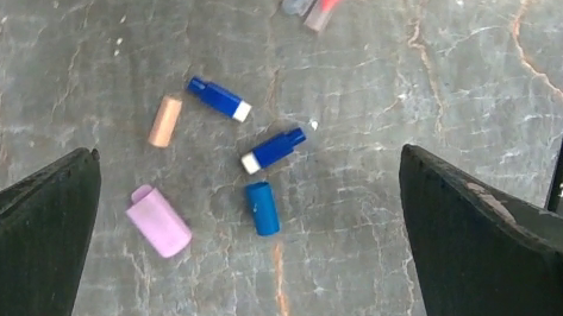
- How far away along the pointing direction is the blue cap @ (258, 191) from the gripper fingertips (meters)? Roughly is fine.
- 0.07 meters.
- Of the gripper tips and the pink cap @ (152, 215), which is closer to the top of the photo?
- The gripper tips.
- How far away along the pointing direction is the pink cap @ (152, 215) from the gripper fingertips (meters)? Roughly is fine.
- 0.06 meters.
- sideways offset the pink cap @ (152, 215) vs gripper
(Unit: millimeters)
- 59 millimeters to the left.
